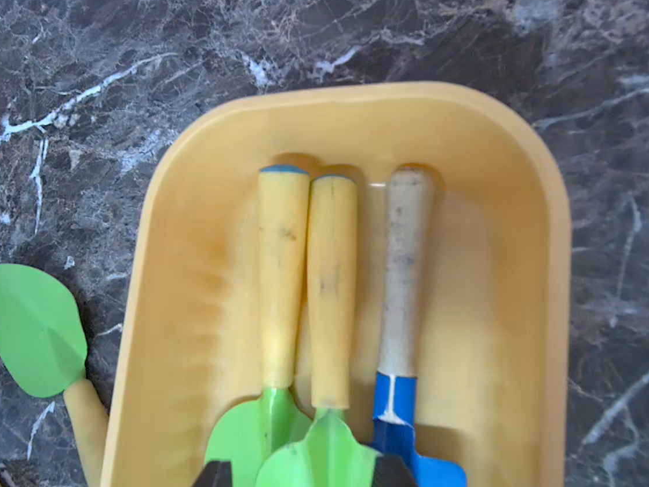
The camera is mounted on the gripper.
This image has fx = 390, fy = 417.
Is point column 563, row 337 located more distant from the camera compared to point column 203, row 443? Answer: no
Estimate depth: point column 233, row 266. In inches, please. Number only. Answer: 8.4
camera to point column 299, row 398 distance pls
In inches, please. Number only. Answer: 7.7
